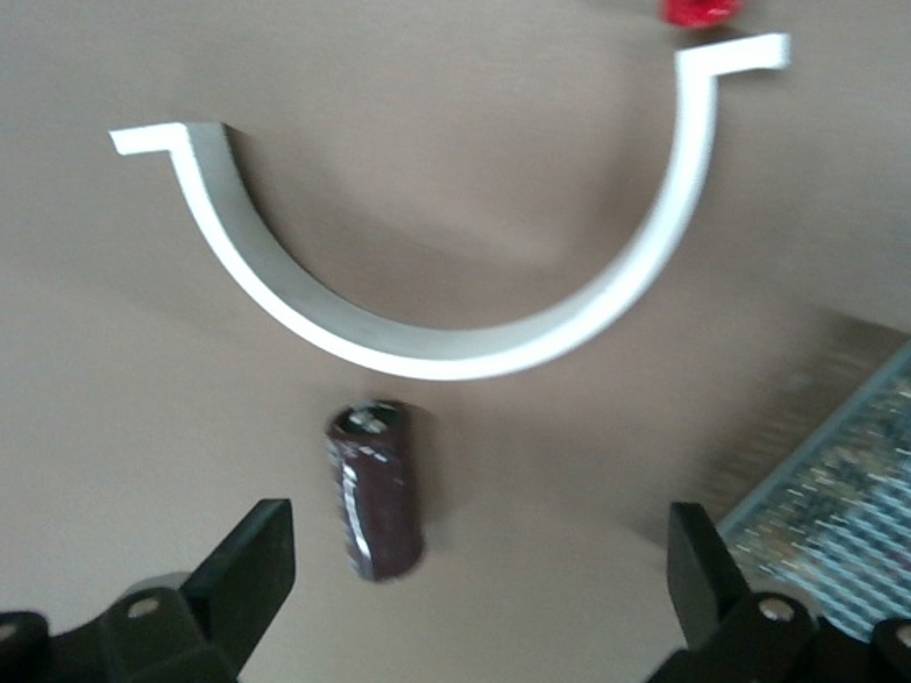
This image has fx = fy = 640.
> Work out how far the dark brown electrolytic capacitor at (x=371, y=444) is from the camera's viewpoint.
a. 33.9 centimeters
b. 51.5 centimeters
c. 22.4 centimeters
c
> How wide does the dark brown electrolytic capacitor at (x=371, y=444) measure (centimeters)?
2.8 centimeters
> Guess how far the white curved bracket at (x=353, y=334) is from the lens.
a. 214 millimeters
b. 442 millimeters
a
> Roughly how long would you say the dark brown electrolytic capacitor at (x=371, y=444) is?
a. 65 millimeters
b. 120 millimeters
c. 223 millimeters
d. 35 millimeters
a
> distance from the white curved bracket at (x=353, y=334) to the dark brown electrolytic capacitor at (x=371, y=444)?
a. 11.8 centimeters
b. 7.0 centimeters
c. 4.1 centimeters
c
